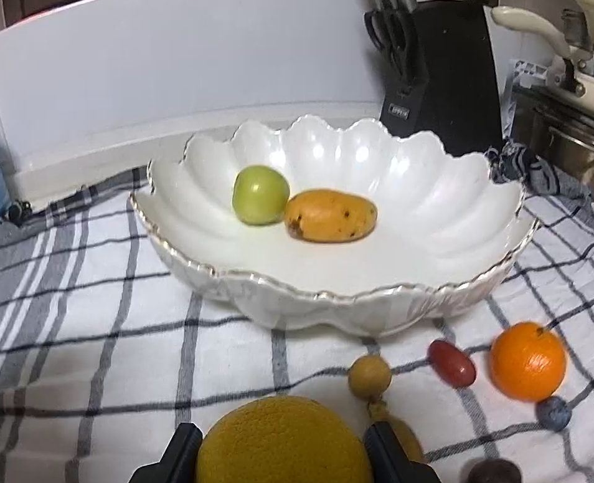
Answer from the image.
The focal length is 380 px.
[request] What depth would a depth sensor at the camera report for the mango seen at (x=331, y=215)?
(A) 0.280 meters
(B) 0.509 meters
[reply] A
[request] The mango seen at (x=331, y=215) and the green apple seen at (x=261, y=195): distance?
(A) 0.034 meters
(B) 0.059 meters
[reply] B
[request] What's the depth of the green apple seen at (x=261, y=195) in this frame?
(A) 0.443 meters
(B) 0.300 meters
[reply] B
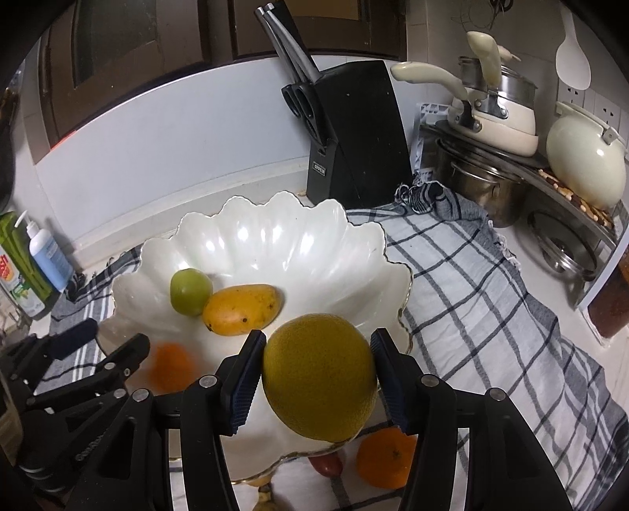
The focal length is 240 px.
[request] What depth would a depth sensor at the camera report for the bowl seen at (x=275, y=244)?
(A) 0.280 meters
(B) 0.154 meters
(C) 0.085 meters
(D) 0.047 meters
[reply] A
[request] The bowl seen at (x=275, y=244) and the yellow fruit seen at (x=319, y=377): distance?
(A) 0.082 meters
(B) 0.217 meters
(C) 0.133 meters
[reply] B
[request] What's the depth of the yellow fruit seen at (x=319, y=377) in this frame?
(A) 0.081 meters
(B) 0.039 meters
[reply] A
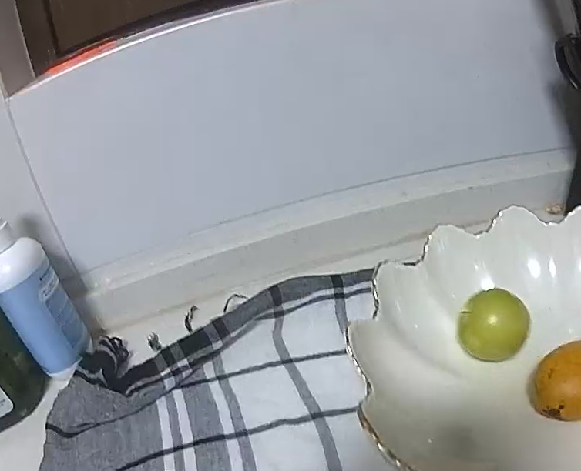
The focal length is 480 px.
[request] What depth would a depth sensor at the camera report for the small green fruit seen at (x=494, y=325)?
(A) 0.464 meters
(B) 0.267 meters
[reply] B
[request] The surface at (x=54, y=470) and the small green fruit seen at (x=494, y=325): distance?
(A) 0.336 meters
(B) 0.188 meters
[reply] A
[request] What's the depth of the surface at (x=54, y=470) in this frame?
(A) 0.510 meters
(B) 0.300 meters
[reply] B
